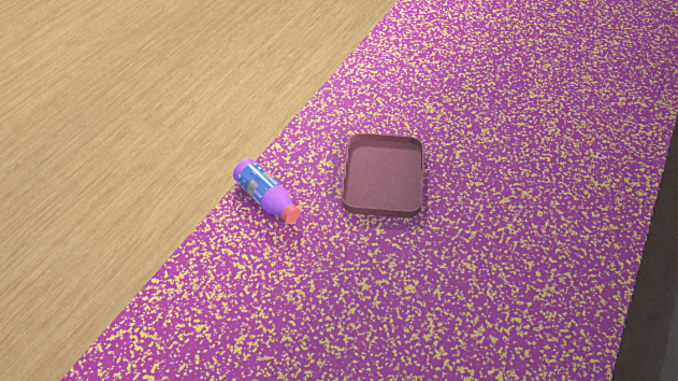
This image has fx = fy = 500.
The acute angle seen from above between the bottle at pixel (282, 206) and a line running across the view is 48 deg.
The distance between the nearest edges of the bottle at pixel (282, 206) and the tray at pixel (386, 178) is 3 inches.
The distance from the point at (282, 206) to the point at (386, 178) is 8 inches.
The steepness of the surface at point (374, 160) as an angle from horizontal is 0 deg.
